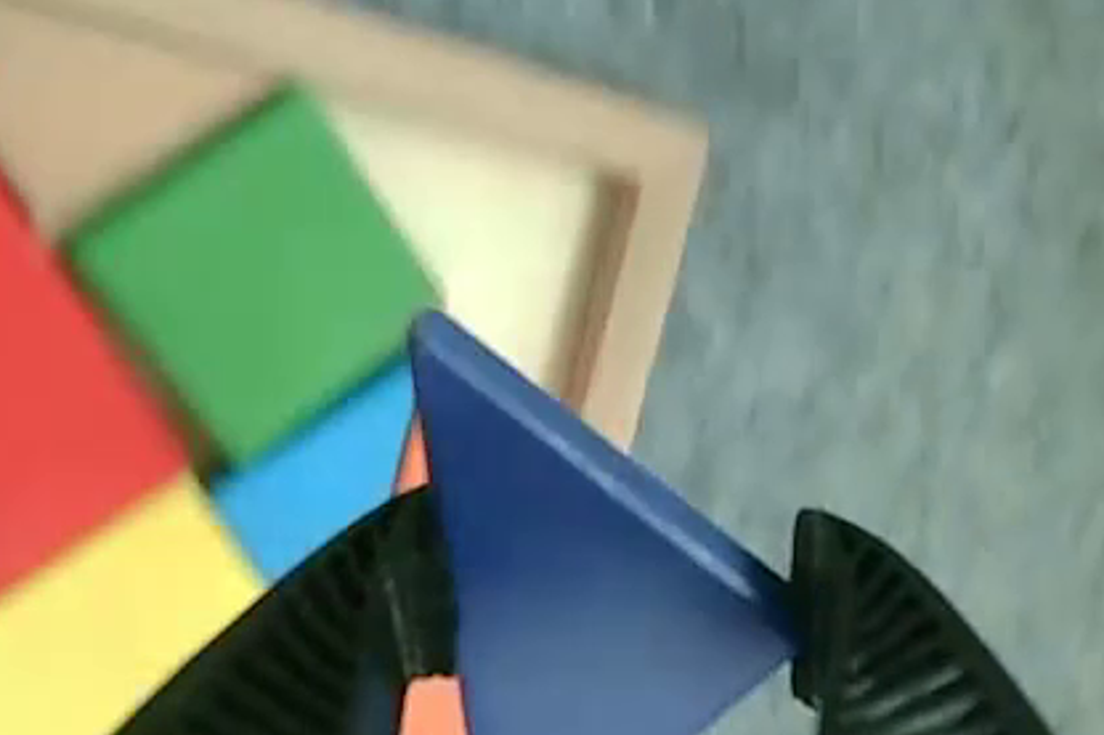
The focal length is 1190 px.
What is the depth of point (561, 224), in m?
0.179
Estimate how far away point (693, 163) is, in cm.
18.0
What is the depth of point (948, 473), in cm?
22.2
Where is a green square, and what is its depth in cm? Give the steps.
Position in the image: (250, 266)
Opposite edges: (175, 159), (339, 394)
Size in pixels = sqrt((339 - 175)**2 + (394 - 159)**2) = 287 px
Actual size ~ 3.7 cm
Depth = focal length * actual size / size in pixels = 1190 * 3.7 / 287 = 15.3 cm
